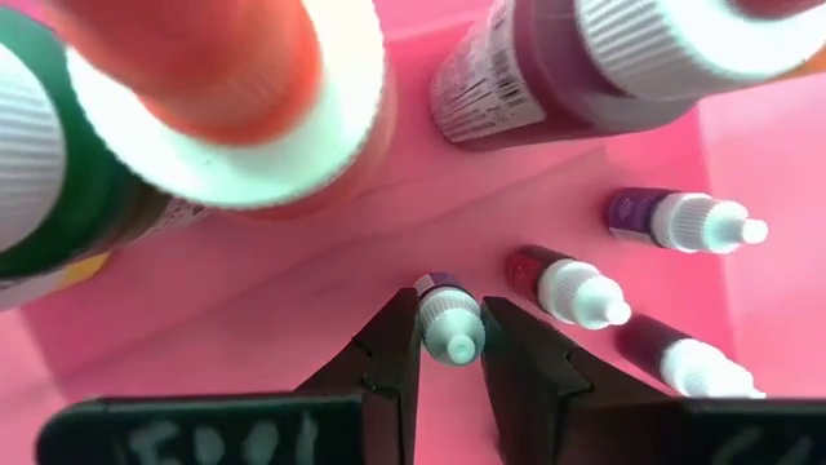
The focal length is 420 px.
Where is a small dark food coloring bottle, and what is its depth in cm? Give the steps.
Position in the image: (687, 221)
Edges: (608, 213), (767, 230)
Apparent size = sqrt((767 - 608)^2 + (230 - 213)^2) = 160 px
Actual size ≈ 4.7 cm
Distance from the camera = focal length * actual size / apparent size = 420 * 4.7 / 160 = 12.3 cm
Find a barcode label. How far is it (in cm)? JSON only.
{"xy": [483, 102], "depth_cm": 9.0}
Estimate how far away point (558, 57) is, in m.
0.060
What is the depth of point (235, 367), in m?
0.138
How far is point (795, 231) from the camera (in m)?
0.166
